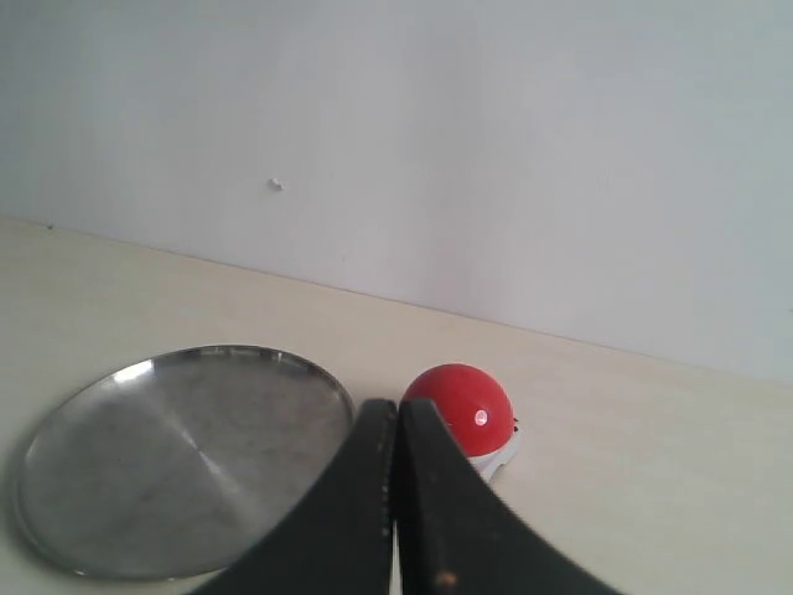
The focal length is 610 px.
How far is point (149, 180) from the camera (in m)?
0.802
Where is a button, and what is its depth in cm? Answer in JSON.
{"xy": [461, 407], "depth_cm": 46.4}
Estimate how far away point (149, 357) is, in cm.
62.8
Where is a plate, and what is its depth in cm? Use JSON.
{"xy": [175, 460], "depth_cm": 48.8}
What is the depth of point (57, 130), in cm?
82.4
